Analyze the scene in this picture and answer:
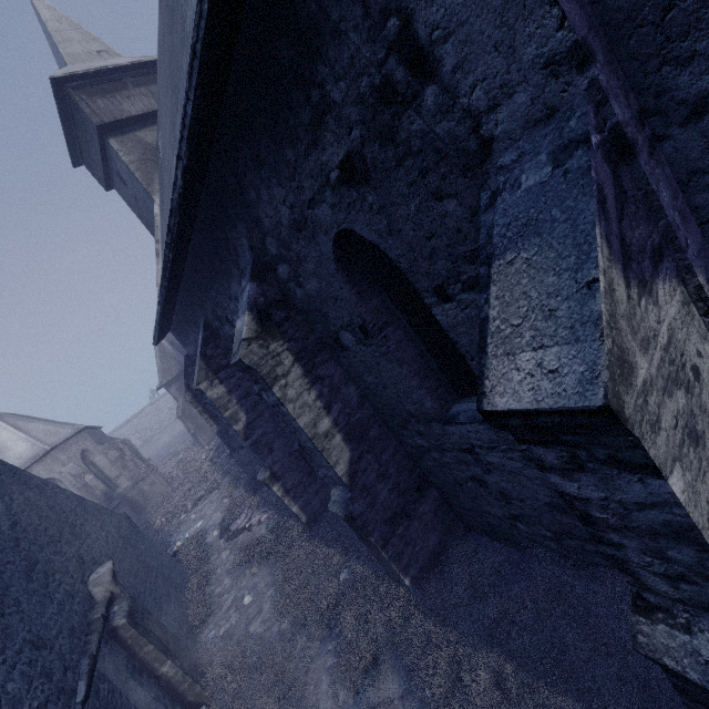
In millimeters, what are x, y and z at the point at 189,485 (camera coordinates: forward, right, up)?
(24094, -11181, -8922)

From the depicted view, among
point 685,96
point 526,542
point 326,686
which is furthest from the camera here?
point 326,686

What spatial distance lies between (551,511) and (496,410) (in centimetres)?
337

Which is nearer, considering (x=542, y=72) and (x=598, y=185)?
(x=598, y=185)

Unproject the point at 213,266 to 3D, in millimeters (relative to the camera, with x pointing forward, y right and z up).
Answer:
(6520, -2598, 1620)

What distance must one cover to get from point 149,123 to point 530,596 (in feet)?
57.6

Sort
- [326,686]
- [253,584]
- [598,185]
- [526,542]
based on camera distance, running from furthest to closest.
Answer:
1. [253,584]
2. [326,686]
3. [526,542]
4. [598,185]

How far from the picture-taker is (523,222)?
2.01 metres

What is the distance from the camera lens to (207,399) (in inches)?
352

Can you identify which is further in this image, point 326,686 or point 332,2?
point 326,686

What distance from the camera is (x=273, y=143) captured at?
3.57 meters

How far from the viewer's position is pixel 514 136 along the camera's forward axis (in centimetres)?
218

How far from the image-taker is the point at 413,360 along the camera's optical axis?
15.4ft

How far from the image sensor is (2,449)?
72.7ft

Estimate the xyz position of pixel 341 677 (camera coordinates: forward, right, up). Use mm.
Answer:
(5355, -192, -4878)

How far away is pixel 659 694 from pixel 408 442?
360cm

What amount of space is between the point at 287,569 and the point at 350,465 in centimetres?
490

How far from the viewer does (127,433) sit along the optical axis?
74750mm

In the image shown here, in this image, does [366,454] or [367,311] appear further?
[366,454]

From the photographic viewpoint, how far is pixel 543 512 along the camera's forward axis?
176 inches

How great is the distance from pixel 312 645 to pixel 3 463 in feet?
25.6

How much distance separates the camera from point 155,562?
10.9 m

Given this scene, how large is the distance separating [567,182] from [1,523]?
943 centimetres
